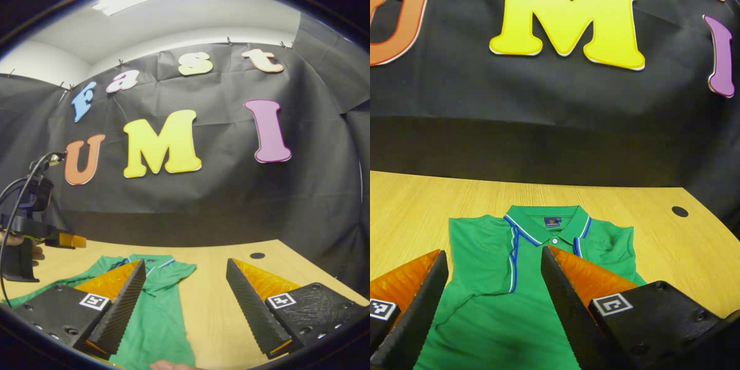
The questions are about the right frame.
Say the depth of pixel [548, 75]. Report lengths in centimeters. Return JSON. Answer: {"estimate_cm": 36}
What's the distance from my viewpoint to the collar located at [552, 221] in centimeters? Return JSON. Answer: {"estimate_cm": 40}
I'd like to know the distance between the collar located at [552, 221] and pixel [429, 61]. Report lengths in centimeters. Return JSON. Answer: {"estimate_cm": 45}
